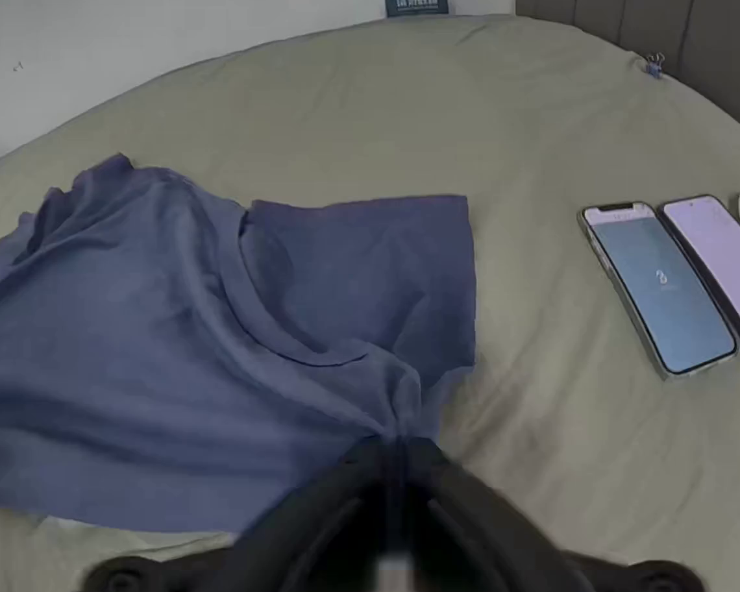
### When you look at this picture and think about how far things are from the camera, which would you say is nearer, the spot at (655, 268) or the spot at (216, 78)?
The spot at (655, 268).

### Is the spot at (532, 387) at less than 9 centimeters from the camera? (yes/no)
No.

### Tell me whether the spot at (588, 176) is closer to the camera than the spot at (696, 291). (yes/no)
No.

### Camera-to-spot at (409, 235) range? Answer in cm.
23.5 centimeters.

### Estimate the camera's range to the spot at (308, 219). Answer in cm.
26.1 centimeters.

